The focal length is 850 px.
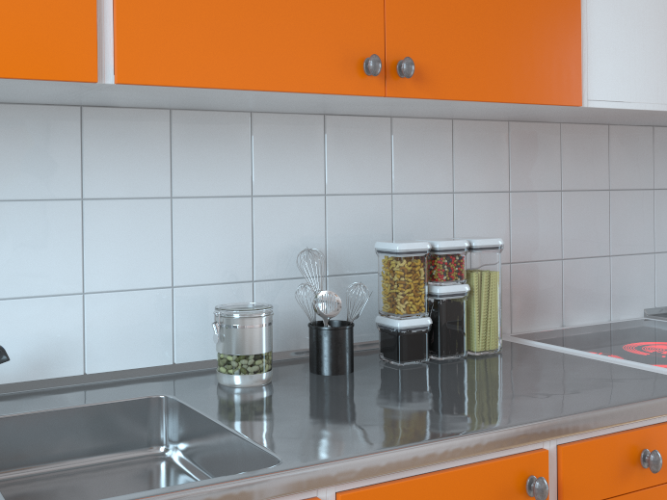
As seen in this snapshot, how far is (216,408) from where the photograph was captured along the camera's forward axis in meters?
1.49

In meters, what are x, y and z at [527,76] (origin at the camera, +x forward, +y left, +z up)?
(1.78, -0.40, 0.36)

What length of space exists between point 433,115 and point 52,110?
2.89ft

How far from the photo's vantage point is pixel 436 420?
1.41 meters

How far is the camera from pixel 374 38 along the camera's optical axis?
5.16 ft

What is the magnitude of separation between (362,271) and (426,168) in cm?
31

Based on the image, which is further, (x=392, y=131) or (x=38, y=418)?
(x=392, y=131)

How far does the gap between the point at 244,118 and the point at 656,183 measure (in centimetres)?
135

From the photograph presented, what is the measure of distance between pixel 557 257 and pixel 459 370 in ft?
2.28

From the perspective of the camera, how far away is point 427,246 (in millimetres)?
1845

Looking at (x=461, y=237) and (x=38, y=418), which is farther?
(x=461, y=237)

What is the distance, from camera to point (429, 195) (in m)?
2.11

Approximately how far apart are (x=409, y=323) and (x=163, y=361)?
52 cm

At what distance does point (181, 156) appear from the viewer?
177 cm

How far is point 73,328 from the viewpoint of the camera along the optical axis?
1.67m

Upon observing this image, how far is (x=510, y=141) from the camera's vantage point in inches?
88.3

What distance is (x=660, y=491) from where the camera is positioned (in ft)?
5.15

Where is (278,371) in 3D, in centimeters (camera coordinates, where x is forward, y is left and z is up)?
(179, 12, -25)

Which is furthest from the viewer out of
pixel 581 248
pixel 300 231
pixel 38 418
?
pixel 581 248

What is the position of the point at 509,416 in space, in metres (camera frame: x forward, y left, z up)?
(1.44, -0.29, -0.27)

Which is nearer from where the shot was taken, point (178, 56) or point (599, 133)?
point (178, 56)

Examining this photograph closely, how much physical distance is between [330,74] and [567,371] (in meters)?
0.78

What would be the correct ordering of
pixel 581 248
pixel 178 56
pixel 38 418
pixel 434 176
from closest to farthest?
pixel 178 56, pixel 38 418, pixel 434 176, pixel 581 248
